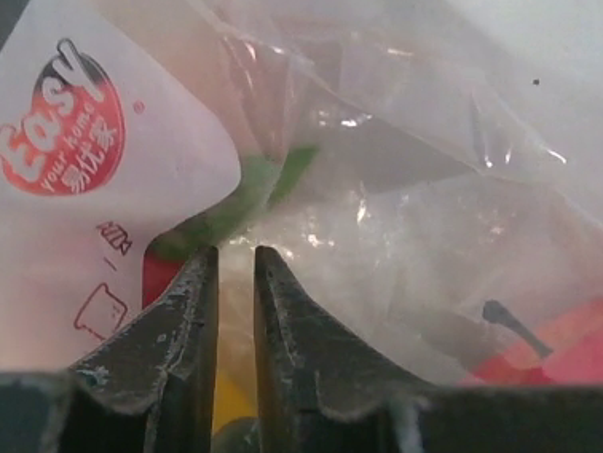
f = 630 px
> Depth to the spot at pixel (602, 329), please. Answer in millimeters. Reply in plain English.
I'd estimate 155 mm.
> From where this photo was taken, how far away is the spot at pixel (66, 203)? Answer in millimeters. Reply in plain English.
130 mm, roughly.
> depth from camera for the spot at pixel (359, 361)
Answer in millimeters. Reply in plain English.
I'd say 83 mm.
